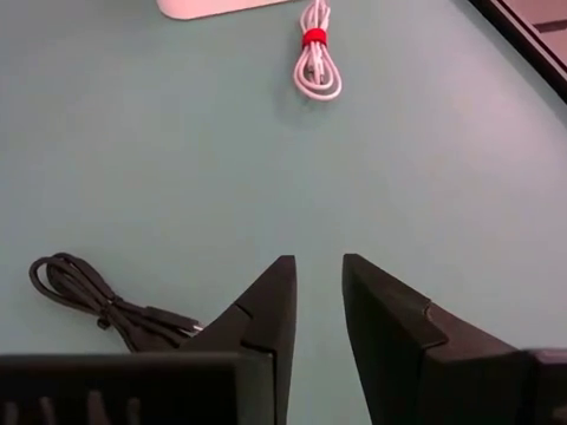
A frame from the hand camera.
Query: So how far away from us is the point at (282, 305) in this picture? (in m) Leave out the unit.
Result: 0.075
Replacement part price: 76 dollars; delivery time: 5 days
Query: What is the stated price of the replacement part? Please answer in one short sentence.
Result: The stated price of the replacement part is 76 dollars.
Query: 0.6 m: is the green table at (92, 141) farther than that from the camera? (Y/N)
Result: N
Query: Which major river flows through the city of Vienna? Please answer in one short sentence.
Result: The Danube flows through Vienna.
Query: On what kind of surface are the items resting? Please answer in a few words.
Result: A plain grey-green surface
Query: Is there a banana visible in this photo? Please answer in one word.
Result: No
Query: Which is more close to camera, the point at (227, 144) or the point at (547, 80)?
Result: point at (227, 144)
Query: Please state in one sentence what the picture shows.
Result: The picture shows a dark gripper above a flat surface on which there are a bundled black cable, a bundled pale cable with a red tie, and part of a pale object at the top edge.
